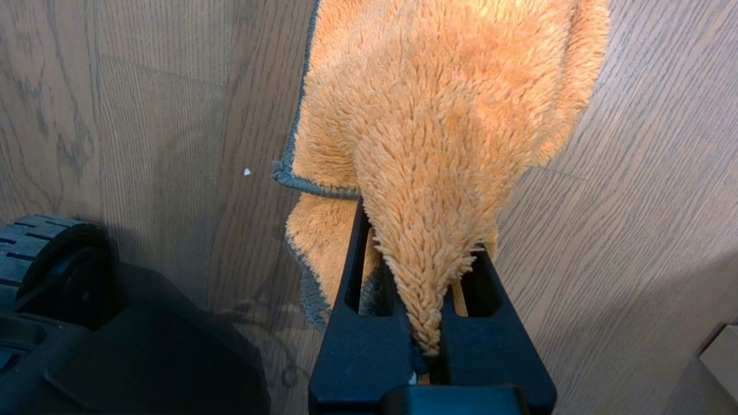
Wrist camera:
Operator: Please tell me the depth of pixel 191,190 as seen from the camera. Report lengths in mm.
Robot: 437mm
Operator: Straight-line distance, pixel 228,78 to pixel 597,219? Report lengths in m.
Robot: 0.411m
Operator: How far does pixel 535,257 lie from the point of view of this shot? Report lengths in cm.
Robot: 45.4cm
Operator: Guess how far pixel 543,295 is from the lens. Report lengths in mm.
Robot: 475mm
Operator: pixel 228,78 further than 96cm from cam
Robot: no
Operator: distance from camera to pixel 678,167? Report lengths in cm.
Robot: 40.4cm
